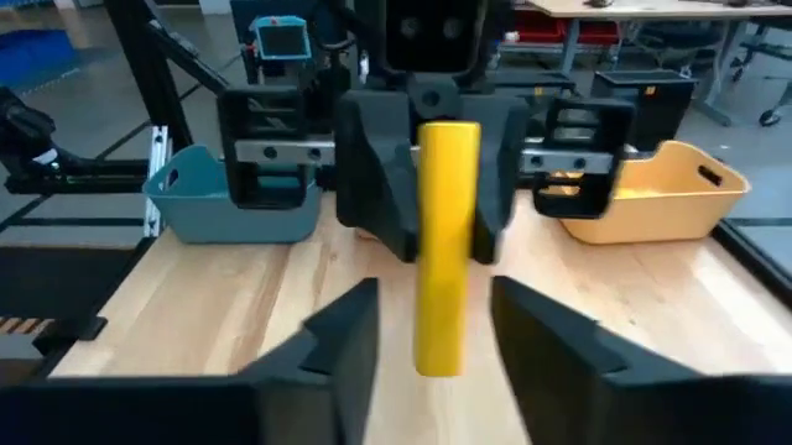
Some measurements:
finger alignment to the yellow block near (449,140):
Right 0.1 inches and up 1.5 inches
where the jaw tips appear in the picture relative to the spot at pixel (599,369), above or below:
Above
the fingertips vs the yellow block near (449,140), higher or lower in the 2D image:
Lower
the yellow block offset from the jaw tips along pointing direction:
0.5 inches
